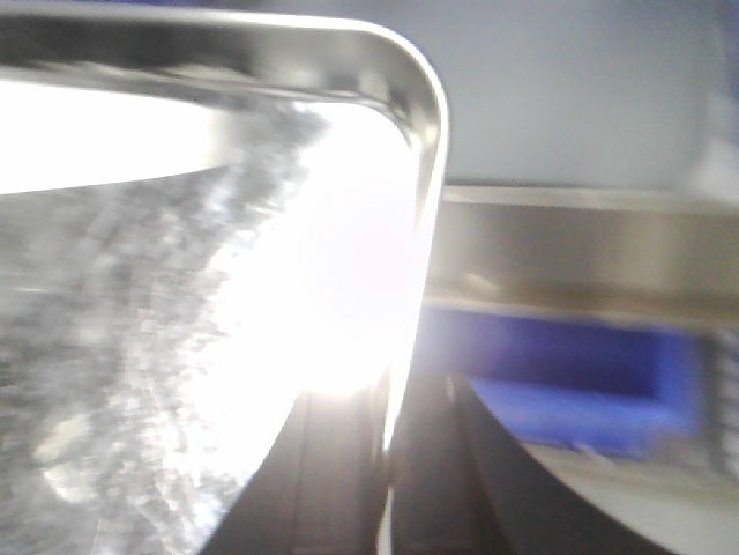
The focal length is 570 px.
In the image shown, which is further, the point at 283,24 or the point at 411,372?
the point at 283,24

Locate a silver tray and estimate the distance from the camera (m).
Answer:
(150,347), 0.153 m

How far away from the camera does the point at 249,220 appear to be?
0.535ft

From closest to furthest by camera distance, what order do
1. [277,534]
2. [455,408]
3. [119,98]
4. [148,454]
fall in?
[277,534] < [455,408] < [148,454] < [119,98]

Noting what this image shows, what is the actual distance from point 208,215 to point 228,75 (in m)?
0.04

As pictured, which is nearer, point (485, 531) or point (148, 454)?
point (485, 531)

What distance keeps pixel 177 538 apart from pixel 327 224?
0.283 feet

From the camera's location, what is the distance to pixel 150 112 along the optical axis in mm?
177

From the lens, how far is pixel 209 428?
0.475 feet

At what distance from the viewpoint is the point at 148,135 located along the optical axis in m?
0.17

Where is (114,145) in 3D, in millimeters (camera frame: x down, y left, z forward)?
(-34, 77, 174)

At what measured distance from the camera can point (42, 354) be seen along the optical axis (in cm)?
15.5

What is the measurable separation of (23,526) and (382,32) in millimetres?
152

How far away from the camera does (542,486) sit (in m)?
0.07

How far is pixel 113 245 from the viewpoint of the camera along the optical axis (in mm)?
163

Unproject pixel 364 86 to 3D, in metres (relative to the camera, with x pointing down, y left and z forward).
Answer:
(-0.049, 0.001, 0.163)

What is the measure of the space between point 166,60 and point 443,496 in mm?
150

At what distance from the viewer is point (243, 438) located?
0.14 m
